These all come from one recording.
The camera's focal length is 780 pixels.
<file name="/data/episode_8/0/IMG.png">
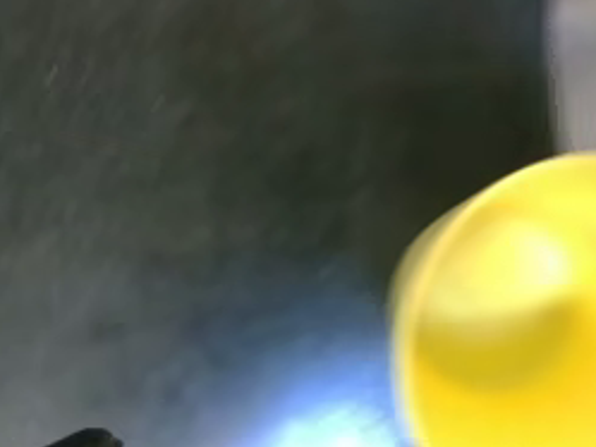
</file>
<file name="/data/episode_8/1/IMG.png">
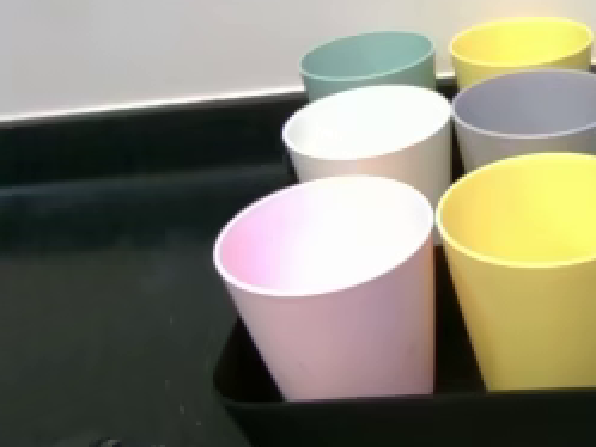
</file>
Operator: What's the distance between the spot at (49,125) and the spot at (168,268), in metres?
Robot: 0.158
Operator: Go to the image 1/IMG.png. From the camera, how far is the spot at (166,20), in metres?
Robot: 0.506
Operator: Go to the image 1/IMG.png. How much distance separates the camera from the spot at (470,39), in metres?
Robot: 0.424
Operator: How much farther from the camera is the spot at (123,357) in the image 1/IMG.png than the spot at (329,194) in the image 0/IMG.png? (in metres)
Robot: 0.169
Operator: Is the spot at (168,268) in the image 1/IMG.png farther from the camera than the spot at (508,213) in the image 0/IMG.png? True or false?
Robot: true
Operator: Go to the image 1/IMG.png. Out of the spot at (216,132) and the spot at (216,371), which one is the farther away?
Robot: spot at (216,132)
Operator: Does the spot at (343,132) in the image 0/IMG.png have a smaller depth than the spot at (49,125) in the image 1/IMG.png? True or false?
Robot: true
